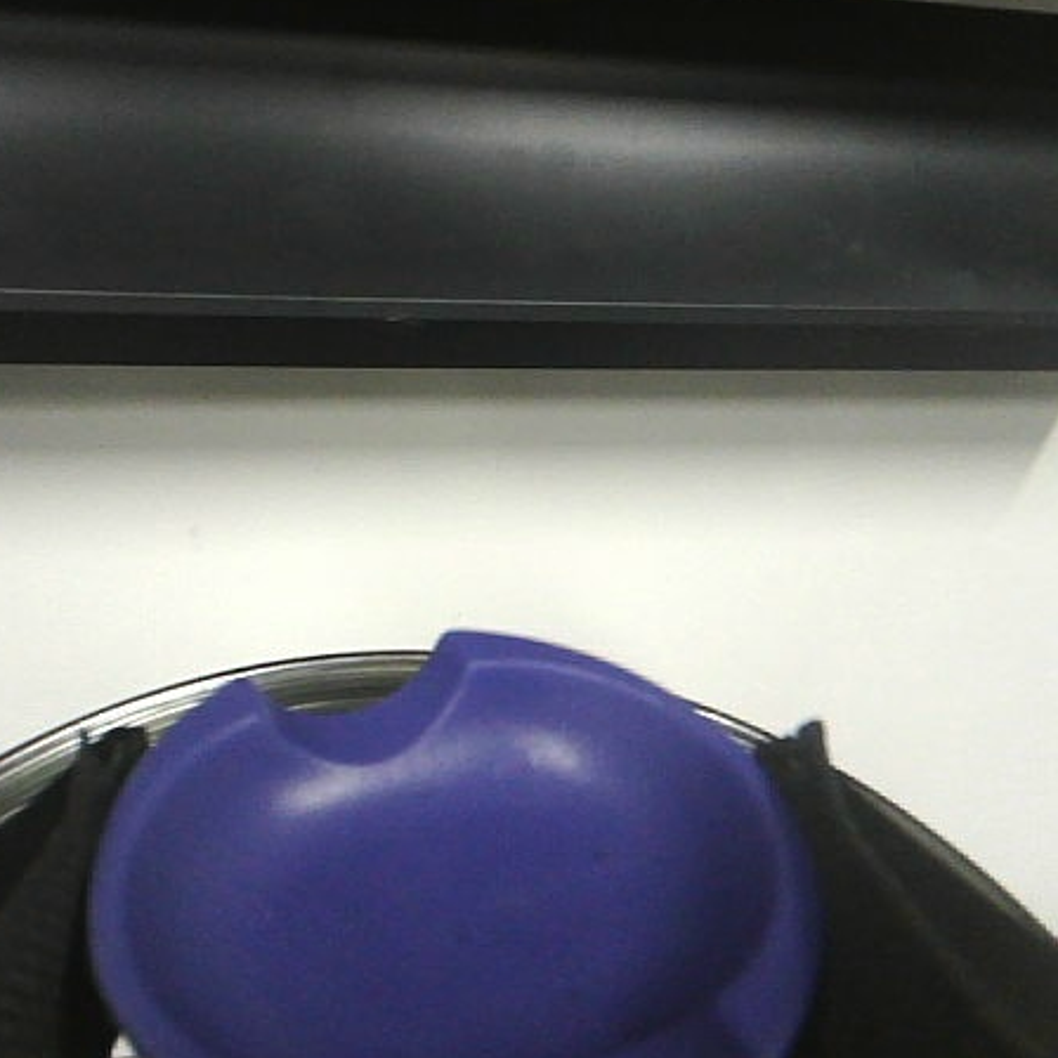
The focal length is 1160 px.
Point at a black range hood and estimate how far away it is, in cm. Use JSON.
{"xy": [329, 166], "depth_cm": 37.4}
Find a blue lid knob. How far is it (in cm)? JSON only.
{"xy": [513, 879], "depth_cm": 9.7}
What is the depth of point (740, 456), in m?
0.474
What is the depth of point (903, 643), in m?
0.516
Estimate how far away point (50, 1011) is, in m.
0.082
